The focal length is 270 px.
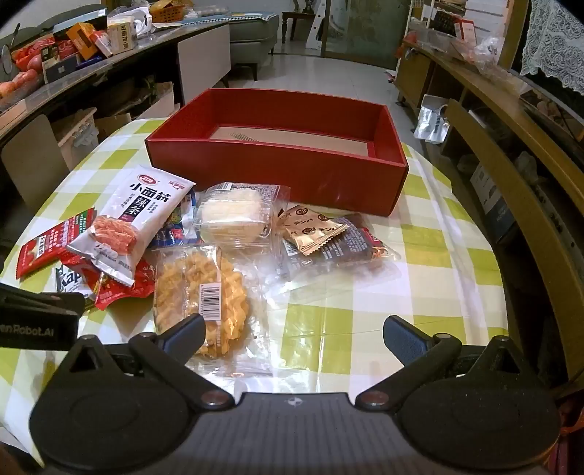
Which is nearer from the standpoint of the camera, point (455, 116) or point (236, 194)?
point (236, 194)

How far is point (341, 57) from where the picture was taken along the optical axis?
1.922 metres

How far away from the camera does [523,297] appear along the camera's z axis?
396 mm

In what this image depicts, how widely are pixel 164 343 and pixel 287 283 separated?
153mm

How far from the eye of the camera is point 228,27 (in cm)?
93.8

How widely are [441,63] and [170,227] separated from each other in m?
0.911

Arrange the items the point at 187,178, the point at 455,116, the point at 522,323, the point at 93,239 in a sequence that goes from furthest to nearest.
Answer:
the point at 455,116 > the point at 522,323 > the point at 187,178 > the point at 93,239

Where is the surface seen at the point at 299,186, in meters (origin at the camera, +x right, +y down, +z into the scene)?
(0.006, -0.071, 0.277)

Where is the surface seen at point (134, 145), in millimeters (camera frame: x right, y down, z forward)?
(-266, -183, 373)

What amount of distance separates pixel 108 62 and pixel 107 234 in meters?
0.537

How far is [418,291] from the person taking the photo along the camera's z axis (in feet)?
0.763

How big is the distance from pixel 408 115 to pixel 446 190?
1055mm

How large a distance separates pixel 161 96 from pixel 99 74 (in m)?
0.324

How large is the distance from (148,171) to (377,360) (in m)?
0.281

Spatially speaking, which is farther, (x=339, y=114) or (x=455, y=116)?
(x=455, y=116)

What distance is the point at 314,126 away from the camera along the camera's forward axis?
394 mm

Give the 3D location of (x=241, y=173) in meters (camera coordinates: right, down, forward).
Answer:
(-0.055, -0.085, 0.274)

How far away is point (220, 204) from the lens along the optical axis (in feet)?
0.762

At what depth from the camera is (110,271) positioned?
0.181 metres

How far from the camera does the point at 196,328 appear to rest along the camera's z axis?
114mm

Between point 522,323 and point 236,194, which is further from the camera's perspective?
point 522,323

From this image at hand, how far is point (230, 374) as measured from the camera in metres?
0.185

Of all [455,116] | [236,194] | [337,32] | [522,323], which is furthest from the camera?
[337,32]
